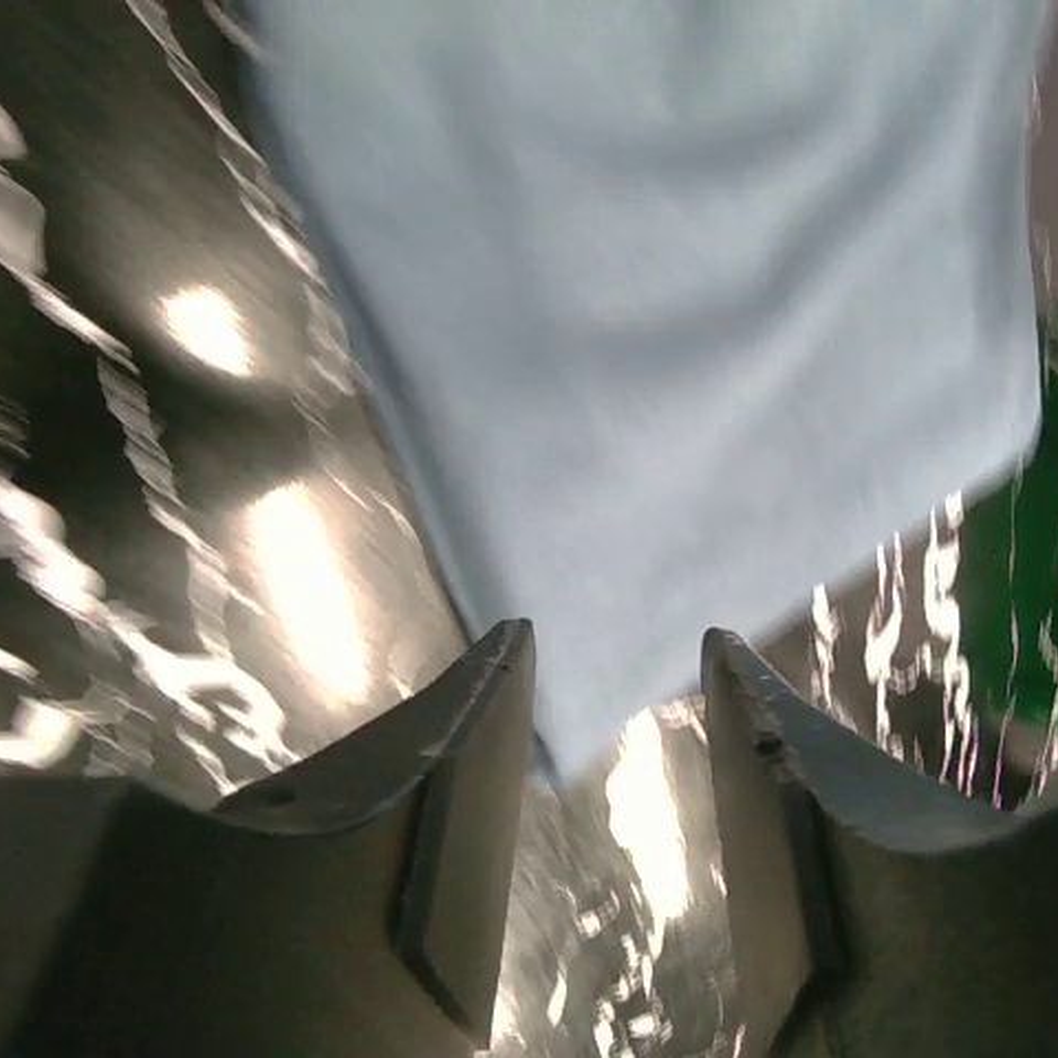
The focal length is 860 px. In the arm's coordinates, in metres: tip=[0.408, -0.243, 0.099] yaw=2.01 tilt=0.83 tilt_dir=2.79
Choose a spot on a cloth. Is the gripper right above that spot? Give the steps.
Cloth: at (682, 270)
Where the gripper would land: (412, 527)
Offset right in the picture ≈ 0.076 m
Offset up in the picture ≈ 0.061 m
Picture right, in the arm's axes = (cos(yaw), sin(yaw)) = (cos(2.01), sin(2.01)) = (-0.425, 0.905)
Picture up, in the arm's axes = (-sin(yaw), cos(yaw)) = (-0.905, -0.425)
Move = offset right * picture right + offset up * picture up = 0.076 * (-0.425, 0.905) + 0.061 * (-0.905, -0.425) = (-0.088, 0.043) m
Goal = tip + move = (0.408, -0.243) + (-0.088, 0.043) = (0.320, -0.200) m
Length of the move = sqrt((-0.088)^2 + 0.043^2) = 0.098 m
Lined up (within 0.02 m)? 0.098 >= 0.02, so no
